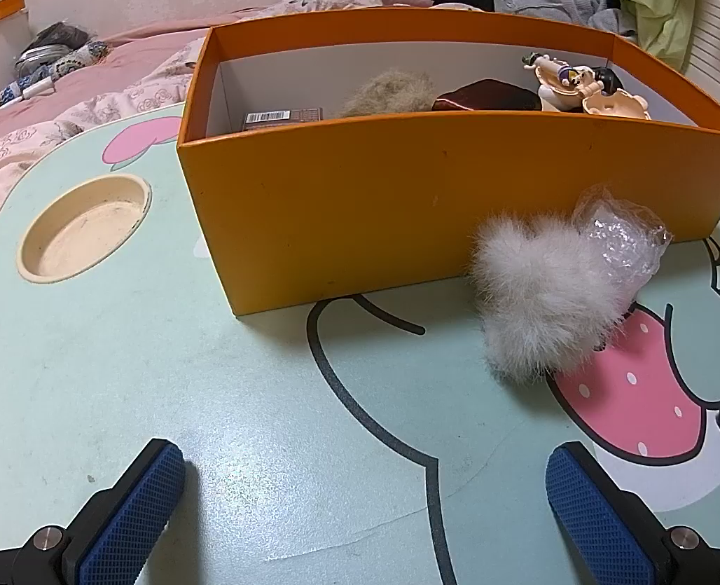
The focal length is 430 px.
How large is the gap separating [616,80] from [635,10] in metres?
1.01

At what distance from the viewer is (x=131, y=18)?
106.2 cm

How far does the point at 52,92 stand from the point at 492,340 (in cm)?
131.6

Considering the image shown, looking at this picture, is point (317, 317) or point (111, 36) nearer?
point (317, 317)

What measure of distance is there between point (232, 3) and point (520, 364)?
144.3 centimetres

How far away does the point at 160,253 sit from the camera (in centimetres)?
16.5

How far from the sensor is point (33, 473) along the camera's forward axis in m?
0.10

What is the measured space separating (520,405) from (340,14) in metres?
0.19

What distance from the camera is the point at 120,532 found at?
70 millimetres

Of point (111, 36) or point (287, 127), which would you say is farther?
point (111, 36)

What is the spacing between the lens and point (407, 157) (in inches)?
4.24

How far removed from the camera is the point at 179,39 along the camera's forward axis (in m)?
1.02

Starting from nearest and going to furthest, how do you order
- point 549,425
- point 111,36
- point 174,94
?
point 549,425
point 174,94
point 111,36

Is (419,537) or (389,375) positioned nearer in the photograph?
(419,537)

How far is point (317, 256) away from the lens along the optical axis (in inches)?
5.10

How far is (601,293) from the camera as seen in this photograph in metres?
0.10

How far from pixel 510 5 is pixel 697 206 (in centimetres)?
114.5

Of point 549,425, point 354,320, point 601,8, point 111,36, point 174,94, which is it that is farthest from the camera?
point 111,36

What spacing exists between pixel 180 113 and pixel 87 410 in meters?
0.21

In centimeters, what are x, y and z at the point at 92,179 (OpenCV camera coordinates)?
(-15.2, -6.7, 20.7)

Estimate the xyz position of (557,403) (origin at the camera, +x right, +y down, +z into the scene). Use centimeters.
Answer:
(6.1, 3.4, 12.1)

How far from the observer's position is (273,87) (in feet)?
0.65

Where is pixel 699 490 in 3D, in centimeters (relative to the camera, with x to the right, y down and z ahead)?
(11.1, 6.2, 9.6)
